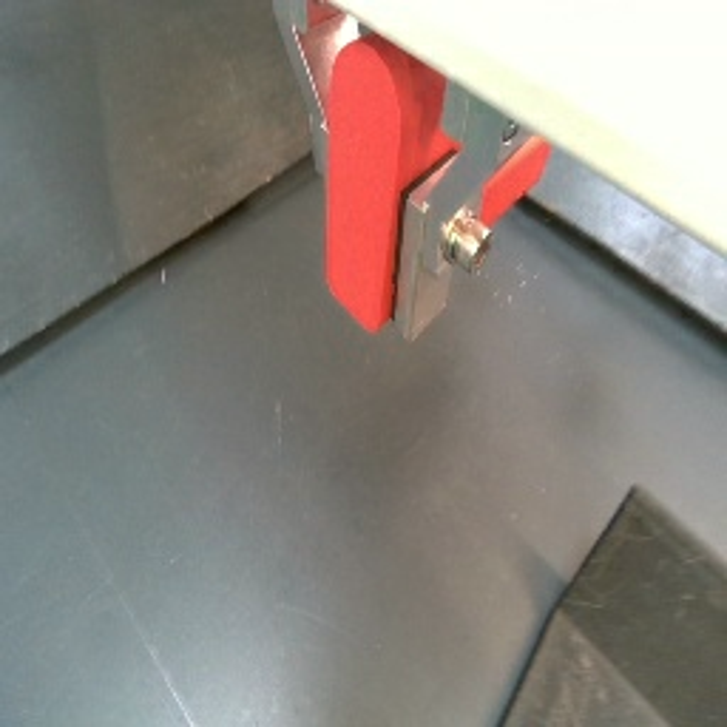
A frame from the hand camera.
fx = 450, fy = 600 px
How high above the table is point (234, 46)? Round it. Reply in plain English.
It's 5 cm up.
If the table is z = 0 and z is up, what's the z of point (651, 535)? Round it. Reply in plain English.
It's 3 cm up.
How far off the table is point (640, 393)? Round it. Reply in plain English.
It's 0 cm up.
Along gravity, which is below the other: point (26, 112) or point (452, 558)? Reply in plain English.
Point (452, 558) is lower.
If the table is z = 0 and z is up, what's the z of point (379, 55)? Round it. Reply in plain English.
It's 11 cm up.
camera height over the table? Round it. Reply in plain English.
The camera is at 16 cm.
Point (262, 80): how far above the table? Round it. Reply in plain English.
It's 4 cm up.
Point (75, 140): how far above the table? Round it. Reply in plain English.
It's 4 cm up.
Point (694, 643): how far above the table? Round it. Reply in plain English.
Its height is 2 cm.
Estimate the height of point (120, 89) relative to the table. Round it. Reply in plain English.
Its height is 5 cm.
